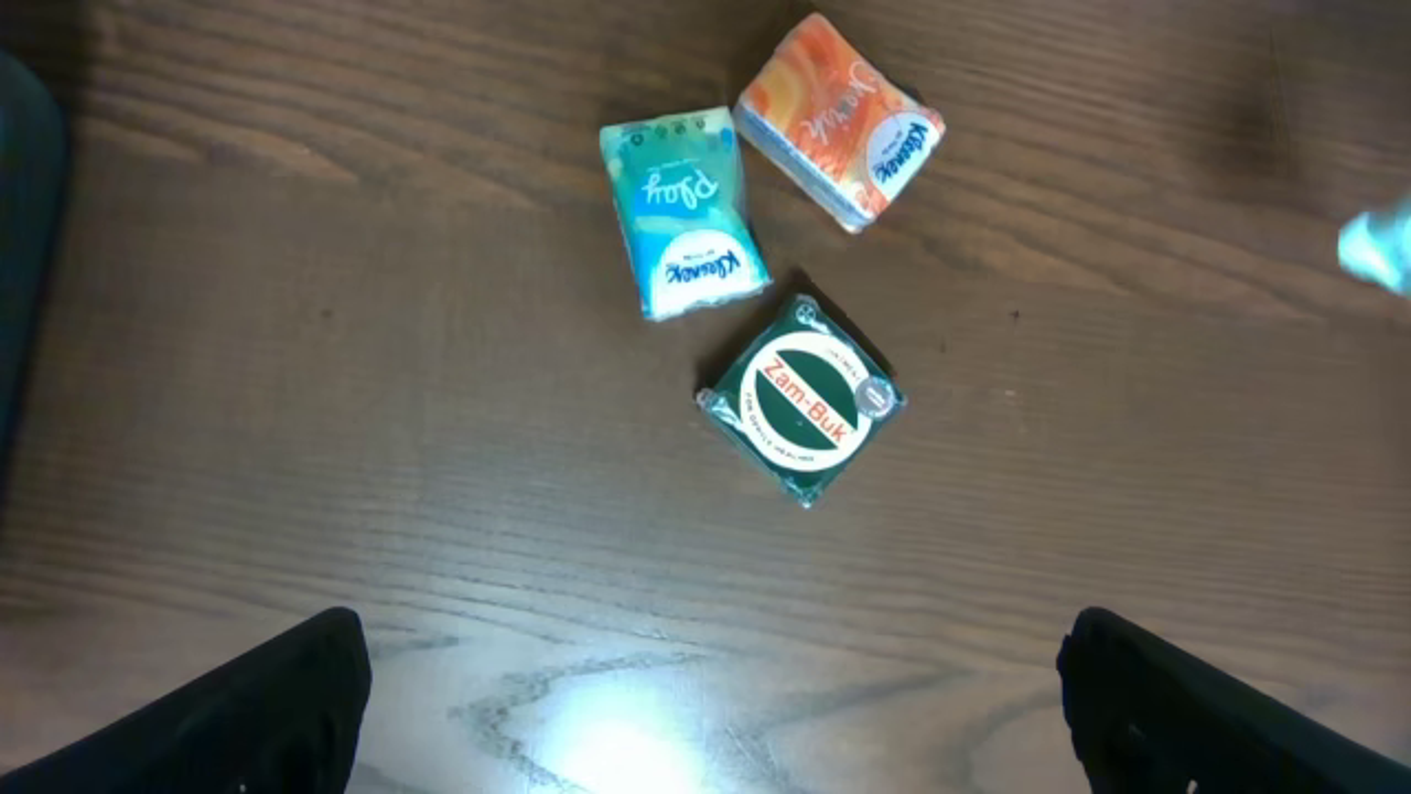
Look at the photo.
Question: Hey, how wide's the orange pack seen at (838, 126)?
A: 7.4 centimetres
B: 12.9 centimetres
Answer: A

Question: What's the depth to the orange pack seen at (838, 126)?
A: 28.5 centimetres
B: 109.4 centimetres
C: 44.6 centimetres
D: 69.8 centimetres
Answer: A

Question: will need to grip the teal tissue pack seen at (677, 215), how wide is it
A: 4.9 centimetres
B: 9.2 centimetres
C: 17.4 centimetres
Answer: A

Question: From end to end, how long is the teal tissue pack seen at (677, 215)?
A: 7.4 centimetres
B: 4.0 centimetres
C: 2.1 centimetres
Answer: A

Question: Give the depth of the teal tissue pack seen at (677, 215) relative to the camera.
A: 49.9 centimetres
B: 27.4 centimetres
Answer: B

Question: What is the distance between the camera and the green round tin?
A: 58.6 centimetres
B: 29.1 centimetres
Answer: B

